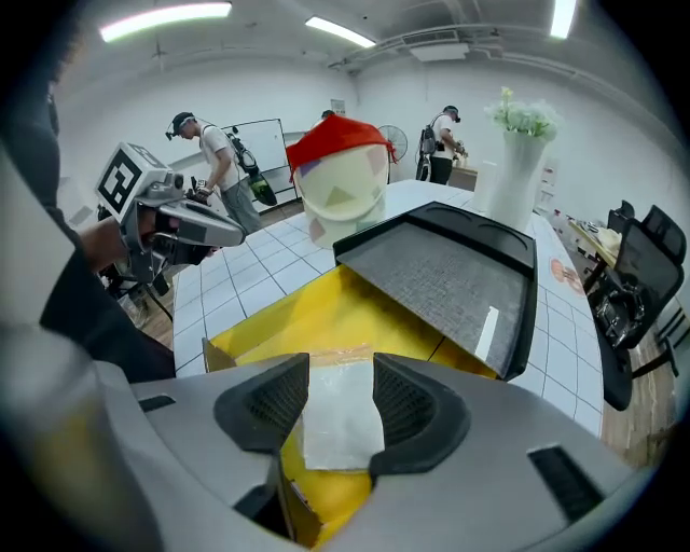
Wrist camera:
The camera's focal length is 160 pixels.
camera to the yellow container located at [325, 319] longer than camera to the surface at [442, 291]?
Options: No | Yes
Yes
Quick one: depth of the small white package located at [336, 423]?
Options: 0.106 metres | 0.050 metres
0.106 metres
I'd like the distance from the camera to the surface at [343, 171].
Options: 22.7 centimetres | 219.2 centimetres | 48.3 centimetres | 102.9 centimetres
22.7 centimetres
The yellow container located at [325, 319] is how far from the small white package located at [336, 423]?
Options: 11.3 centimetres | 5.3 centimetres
11.3 centimetres
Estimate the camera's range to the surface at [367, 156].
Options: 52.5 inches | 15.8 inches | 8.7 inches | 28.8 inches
8.7 inches
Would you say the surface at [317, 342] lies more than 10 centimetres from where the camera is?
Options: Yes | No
Yes
